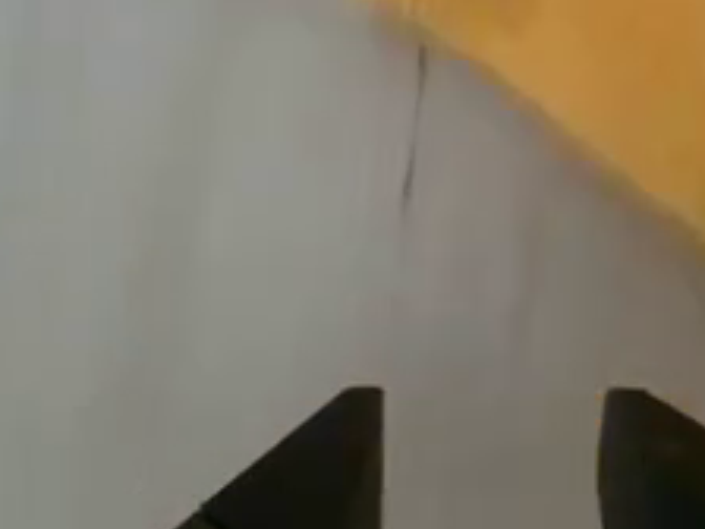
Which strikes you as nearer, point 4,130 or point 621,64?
point 621,64

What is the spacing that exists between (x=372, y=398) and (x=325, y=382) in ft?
0.130

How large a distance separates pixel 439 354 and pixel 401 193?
0.073ft

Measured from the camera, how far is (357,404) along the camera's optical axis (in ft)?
0.326

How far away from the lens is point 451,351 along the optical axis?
0.136 meters

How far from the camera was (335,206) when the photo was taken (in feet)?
0.458

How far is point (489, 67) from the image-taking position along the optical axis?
0.440ft

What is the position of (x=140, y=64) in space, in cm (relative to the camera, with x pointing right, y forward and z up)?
(-3.0, 14.6, 2.8)

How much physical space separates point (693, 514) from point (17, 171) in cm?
10.8

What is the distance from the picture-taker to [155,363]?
144 mm

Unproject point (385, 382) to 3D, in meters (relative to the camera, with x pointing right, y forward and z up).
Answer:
(0.005, 0.138, -0.016)

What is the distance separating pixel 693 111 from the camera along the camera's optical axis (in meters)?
0.126

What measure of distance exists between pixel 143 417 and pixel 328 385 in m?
0.027

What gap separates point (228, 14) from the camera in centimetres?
14.3

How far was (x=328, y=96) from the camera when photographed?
140mm

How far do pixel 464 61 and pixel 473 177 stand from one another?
0.62 inches

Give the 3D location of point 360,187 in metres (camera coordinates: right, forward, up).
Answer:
(0.001, 0.139, 0.010)

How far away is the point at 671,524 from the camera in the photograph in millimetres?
82

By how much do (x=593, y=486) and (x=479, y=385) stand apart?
0.020 metres
